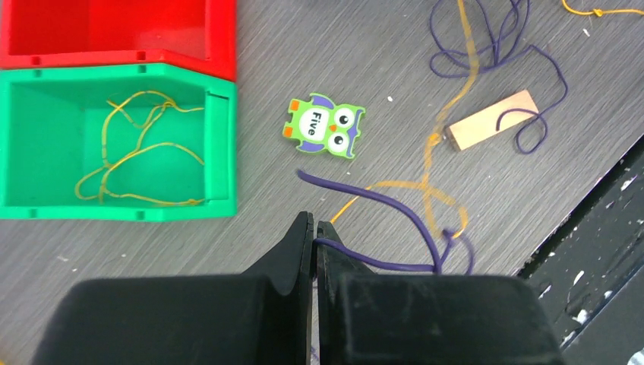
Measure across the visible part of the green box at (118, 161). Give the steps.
Actual size ≈ 11.9 cm
Opposite edges: (118, 65), (118, 220)
Apparent size = 220 - 65 = 155 px
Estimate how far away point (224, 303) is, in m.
0.03
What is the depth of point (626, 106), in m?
0.29
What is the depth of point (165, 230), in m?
0.33
